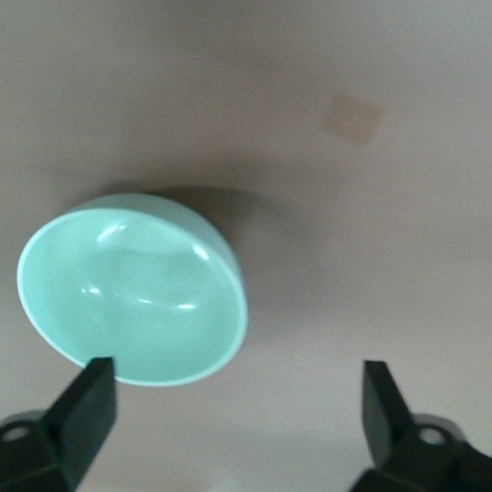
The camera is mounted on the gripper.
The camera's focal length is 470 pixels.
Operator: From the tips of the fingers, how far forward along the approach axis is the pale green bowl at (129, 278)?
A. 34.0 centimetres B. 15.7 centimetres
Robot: B
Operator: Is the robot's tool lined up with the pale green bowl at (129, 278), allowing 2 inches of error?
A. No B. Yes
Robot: A
